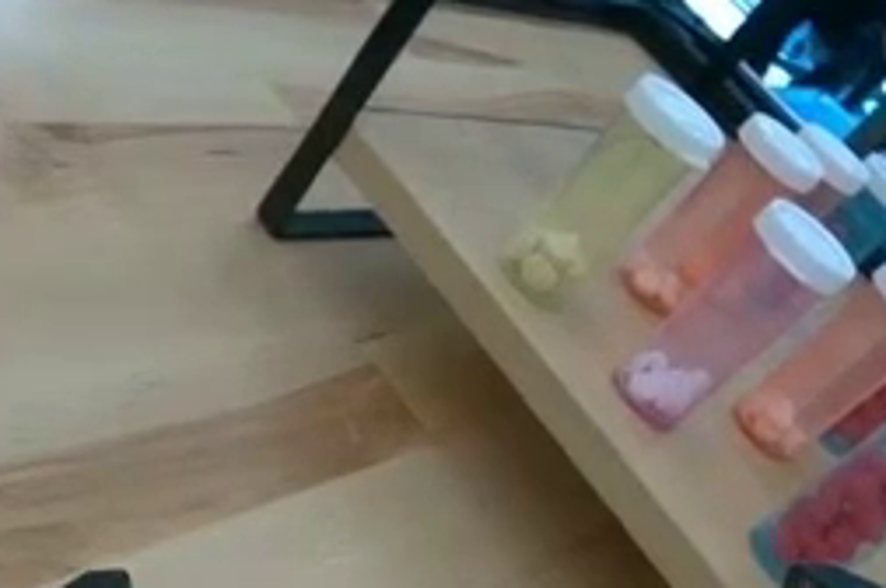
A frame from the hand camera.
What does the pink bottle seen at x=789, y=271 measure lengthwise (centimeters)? 6.3
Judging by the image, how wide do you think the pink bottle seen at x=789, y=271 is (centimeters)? 2.3
